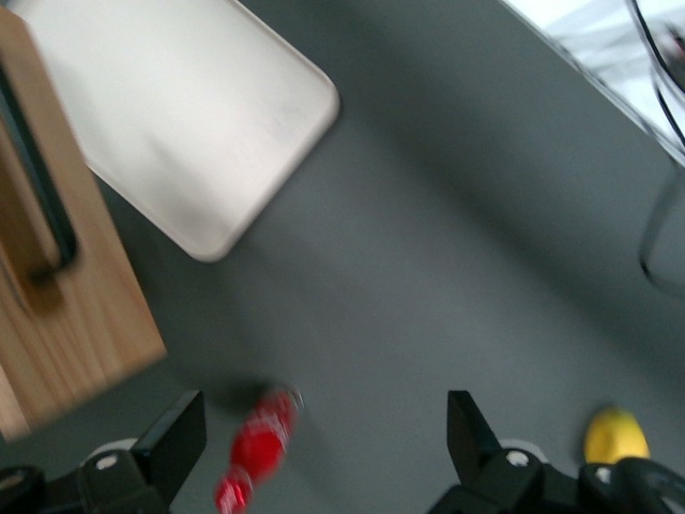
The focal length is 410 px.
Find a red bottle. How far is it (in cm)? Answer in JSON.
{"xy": [260, 443], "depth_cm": 40.1}
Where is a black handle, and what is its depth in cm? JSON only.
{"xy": [19, 133], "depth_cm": 26.0}
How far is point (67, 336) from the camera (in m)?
0.286
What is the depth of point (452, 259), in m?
0.499
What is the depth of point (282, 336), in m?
0.523
